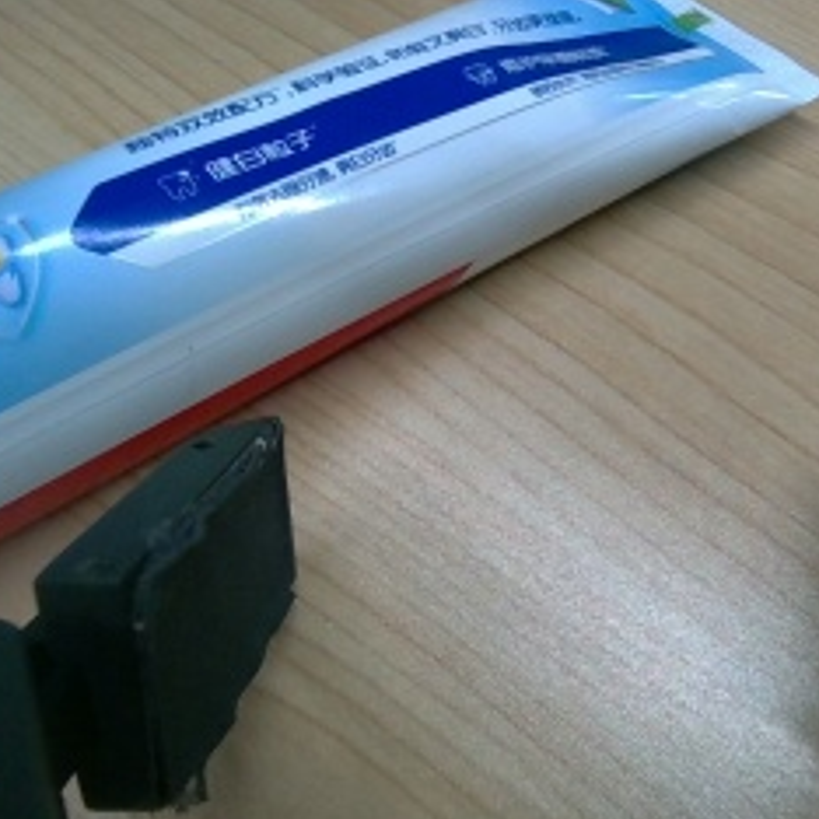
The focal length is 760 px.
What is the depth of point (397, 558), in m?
0.10
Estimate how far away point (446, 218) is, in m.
0.11
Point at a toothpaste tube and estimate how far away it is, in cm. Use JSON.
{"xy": [19, 344], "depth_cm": 8.8}
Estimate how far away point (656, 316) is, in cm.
12.4
